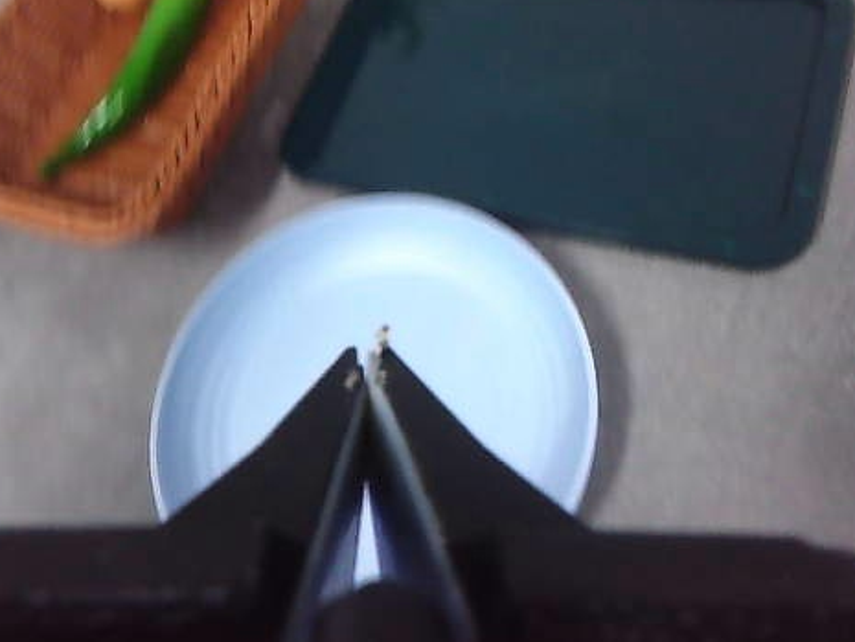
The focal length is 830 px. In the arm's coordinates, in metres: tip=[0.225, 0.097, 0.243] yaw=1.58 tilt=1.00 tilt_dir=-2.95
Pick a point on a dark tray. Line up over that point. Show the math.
Dark tray: pixel (574, 109)
Going straight down, the gripper lands at: (528, 609)
Gap right in the picture ≈ 0.050 m
Gap up in the picture ≈ 0.225 m
Picture right, in the arm's axes = (cos(yaw), sin(yaw)) = (cos(1.58), sin(1.58)) = (-0.009, 1.000)
Picture up, in the arm's axes = (-sin(yaw), cos(yaw)) = (-1.000, -0.009)
Move = gap right × picture right + gap up × picture up = 0.050 × (-0.009, 1.000) + 0.225 × (-1.000, -0.009) = (-0.225, 0.048) m
New position = tip + move = (0.225, 0.097) + (-0.225, 0.048) = (0.000, 0.145) m
Length of the move = √((-0.225)² + 0.048²) = 0.230 m
Lined up before moving (within 0.02 m)? 0.230 ≥ 0.02, so no
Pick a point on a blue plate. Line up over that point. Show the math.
Blue plate: pixel (300, 304)
Going straight down, the gripper lands at: (528, 609)
Gap right in the picture ≈ -0.098 m
Gap up in the picture ≈ 0.143 m
Picture right, in the arm's axes = (cos(yaw), sin(yaw)) = (cos(1.58), sin(1.58)) = (-0.009, 1.000)
Picture up, in the arm's axes = (-sin(yaw), cos(yaw)) = (-1.000, -0.009)
Move = gap right × picture right + gap up × picture up = -0.098 × (-0.009, 1.000) + 0.143 × (-1.000, -0.009) = (-0.142, -0.099) m
New position = tip + move = (0.225, 0.097) + (-0.142, -0.099) = (0.083, -0.002) m
Length of the move = √((-0.142)² + (-0.099)²) = 0.173 m
Lined up before moving (within 0.02 m)? 0.173 ≥ 0.02, so no
